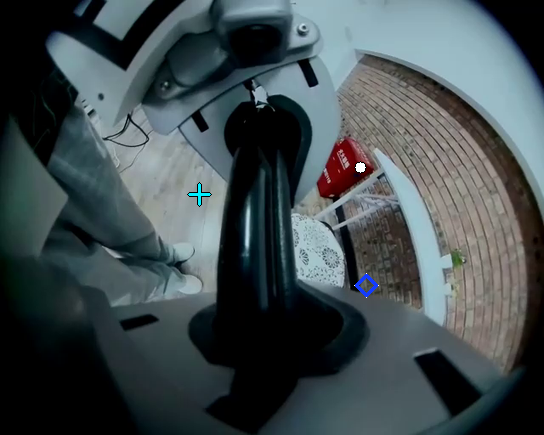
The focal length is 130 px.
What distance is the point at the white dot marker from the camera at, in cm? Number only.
87.9

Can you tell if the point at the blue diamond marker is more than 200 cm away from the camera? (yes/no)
no

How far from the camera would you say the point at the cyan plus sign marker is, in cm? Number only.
80.3

